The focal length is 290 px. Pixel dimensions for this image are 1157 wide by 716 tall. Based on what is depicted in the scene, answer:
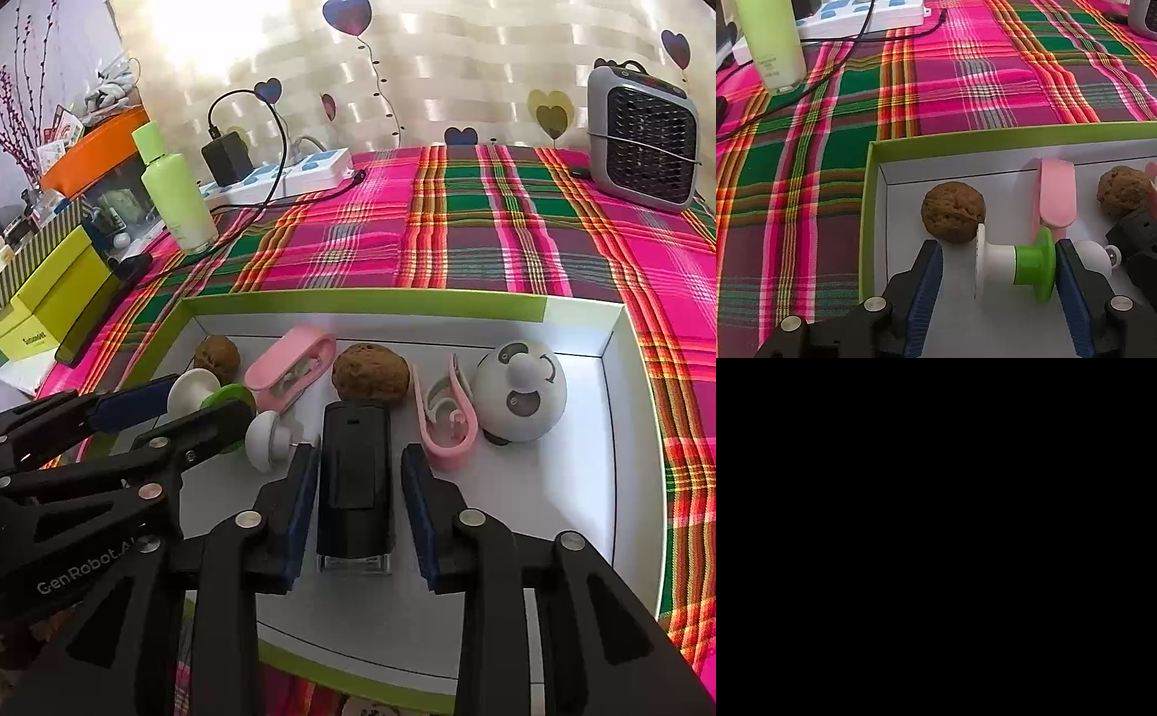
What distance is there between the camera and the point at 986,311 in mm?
122

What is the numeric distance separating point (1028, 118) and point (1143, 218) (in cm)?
10.5

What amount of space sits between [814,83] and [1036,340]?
10.24 inches

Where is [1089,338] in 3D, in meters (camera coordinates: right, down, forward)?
(0.037, 0.042, 0.060)

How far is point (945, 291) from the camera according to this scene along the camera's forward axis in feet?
0.425

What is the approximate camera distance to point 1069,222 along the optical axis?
0.389ft

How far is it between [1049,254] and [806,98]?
0.225 meters

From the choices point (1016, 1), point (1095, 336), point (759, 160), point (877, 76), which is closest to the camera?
point (1095, 336)

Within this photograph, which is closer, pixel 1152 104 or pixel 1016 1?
pixel 1152 104

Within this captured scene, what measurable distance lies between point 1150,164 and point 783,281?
224 millimetres

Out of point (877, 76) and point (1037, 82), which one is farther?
point (877, 76)

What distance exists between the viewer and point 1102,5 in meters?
0.351

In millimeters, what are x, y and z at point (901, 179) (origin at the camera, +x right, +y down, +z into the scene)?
(-20, 0, 164)

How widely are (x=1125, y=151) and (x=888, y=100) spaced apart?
0.560 ft

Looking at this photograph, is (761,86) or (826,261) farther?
(761,86)

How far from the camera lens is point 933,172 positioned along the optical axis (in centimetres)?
16.1

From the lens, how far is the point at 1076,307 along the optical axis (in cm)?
7.4

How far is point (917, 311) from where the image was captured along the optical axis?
0.082m

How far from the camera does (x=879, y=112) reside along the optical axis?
20.8 cm

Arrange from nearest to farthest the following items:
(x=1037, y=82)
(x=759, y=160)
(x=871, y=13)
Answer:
(x=759, y=160), (x=1037, y=82), (x=871, y=13)

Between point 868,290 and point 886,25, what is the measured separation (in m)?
0.282

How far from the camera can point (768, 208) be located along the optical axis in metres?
0.167

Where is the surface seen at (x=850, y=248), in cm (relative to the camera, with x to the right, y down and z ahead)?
(-4.6, 3.6, 14.7)
